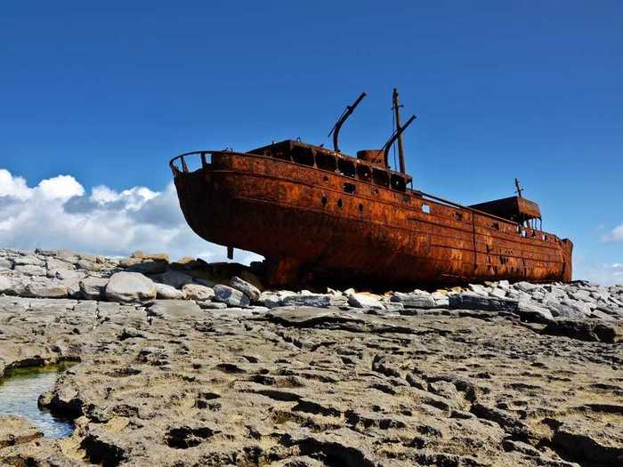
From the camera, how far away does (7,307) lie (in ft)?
31.9

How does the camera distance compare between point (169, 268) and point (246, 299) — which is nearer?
point (246, 299)

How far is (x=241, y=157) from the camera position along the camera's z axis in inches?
543

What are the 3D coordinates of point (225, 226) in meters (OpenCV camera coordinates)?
(-2.64, -0.22, 14.26)

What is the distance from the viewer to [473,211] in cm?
2012

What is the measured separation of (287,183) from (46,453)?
1174 cm

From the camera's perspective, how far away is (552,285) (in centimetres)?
2191

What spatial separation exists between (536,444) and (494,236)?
773 inches

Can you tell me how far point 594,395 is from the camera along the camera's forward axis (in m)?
3.94

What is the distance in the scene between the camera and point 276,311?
9.91 metres

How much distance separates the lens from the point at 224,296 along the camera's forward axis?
12023 millimetres

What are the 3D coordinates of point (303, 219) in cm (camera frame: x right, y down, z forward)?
(-23, -44, 1436)

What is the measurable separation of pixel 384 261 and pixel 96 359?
12.3 meters

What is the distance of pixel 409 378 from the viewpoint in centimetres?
445

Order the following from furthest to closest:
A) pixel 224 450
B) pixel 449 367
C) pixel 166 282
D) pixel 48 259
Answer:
pixel 48 259 → pixel 166 282 → pixel 449 367 → pixel 224 450

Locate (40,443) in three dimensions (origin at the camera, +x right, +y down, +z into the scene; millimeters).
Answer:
(-1671, 1295, 2865)

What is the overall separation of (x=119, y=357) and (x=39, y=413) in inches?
57.5

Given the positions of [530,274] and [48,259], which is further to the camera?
[530,274]

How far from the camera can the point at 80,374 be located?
4590 millimetres

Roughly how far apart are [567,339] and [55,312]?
958cm

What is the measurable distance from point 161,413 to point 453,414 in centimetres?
208

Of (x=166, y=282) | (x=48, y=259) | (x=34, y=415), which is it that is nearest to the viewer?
(x=34, y=415)

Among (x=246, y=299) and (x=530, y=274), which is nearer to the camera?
(x=246, y=299)
